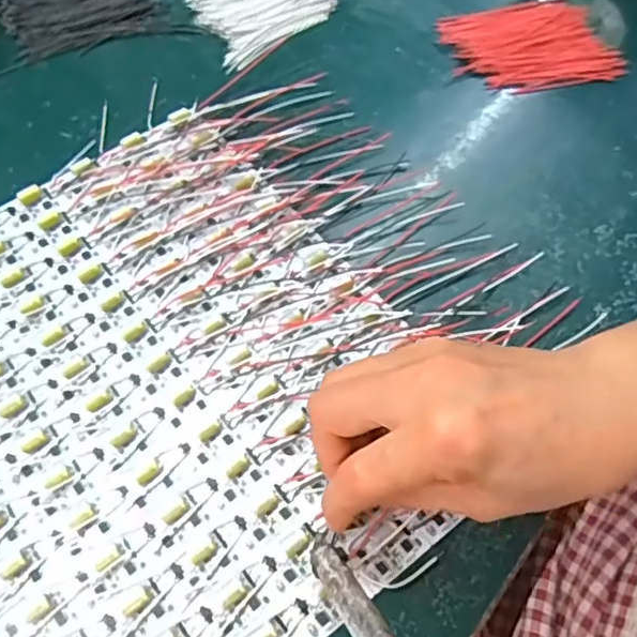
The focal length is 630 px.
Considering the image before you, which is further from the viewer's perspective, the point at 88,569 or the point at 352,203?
the point at 352,203

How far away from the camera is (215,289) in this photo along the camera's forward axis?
0.340 m

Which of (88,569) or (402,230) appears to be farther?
(402,230)

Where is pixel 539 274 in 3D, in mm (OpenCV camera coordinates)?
(122, -24, 368)

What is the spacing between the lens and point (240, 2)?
0.448 meters

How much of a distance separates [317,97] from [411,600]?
300mm

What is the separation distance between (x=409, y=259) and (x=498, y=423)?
0.159 m

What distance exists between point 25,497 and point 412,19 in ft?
1.310

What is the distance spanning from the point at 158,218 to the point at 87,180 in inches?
2.02

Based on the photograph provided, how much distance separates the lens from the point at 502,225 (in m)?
0.382

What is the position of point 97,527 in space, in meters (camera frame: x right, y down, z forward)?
(-0.100, 0.095, 0.275)

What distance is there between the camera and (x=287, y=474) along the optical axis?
0.296 m

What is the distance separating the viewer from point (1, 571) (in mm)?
259

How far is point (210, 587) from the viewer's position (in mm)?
267

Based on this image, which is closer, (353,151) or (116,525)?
(116,525)

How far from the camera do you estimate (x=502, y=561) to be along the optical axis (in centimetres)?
28.8

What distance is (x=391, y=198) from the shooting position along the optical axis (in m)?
0.386

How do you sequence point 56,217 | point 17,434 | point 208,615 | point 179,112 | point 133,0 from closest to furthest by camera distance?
point 208,615 → point 17,434 → point 56,217 → point 179,112 → point 133,0

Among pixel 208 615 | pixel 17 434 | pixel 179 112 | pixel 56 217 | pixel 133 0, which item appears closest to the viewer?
pixel 208 615

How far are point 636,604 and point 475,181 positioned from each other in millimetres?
243

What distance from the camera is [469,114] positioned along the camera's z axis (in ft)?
1.394

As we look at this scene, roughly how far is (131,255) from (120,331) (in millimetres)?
47

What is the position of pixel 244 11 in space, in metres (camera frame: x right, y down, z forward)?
(-0.052, -0.210, 0.445)
